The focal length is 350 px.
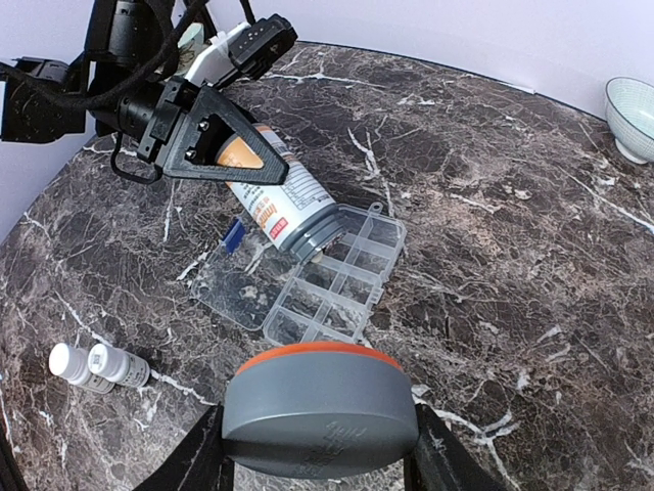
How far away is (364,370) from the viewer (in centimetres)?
7.4

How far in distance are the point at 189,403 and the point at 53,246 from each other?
1.085 ft

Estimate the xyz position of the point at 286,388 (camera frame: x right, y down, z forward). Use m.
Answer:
(-0.006, 0.030, 0.070)

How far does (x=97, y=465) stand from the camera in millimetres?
227

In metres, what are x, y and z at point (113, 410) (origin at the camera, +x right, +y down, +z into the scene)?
(-0.182, 0.147, 0.254)

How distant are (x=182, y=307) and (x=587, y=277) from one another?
1.140ft

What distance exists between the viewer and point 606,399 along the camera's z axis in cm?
17.5

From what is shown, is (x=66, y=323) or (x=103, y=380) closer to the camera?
(x=103, y=380)

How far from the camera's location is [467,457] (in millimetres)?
63

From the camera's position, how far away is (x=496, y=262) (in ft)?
0.83

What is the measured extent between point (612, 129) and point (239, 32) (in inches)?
14.51

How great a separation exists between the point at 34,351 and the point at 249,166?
0.35 metres

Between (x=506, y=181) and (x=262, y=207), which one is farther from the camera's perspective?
(x=506, y=181)

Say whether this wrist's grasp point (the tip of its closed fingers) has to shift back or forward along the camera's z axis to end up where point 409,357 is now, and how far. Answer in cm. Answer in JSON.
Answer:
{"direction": "forward", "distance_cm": 13.9}

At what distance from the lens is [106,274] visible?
1.115 feet

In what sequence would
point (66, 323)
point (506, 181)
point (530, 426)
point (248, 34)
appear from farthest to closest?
1. point (66, 323)
2. point (506, 181)
3. point (248, 34)
4. point (530, 426)

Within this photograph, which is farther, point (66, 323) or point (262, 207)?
point (66, 323)

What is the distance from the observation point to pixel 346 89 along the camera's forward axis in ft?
1.34

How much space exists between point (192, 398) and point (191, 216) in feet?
0.62

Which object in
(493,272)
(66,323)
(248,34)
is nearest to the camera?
(248,34)

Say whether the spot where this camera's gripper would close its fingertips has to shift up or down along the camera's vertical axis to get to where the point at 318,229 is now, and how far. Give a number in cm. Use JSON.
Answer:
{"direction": "up", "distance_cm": 6.3}

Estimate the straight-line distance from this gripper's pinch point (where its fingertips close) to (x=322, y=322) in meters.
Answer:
0.17

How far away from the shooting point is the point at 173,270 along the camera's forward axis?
320mm

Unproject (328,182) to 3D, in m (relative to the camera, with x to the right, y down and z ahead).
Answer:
(0.011, -0.061, 0.334)

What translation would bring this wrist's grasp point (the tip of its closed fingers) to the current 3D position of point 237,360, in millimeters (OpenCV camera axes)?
(-63, 37, 165)

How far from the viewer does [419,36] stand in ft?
1.38

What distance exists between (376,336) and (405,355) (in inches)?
1.01
